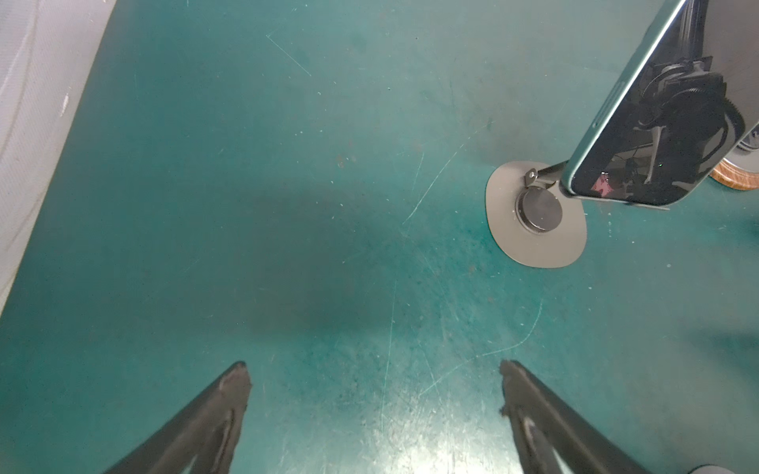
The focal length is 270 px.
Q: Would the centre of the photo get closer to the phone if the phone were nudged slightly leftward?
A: Yes.
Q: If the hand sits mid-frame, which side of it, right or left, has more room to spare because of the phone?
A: Left.
